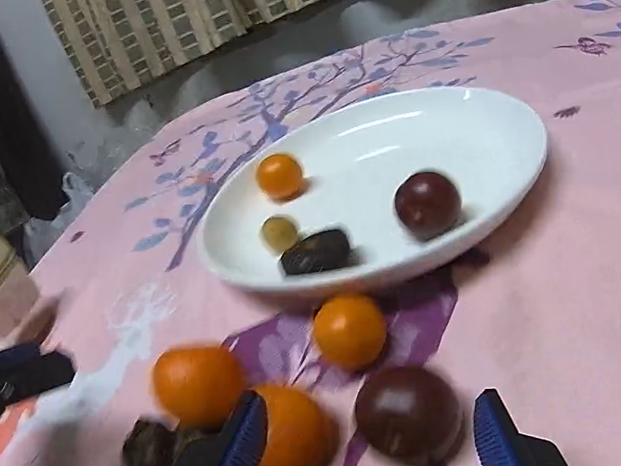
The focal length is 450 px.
With the plum as reference, camera depth of the white oval plate seen at (487, 130): farther.
The vertical direction in the picture that takes the plum to the white oval plate seen at (487, 130) is up.
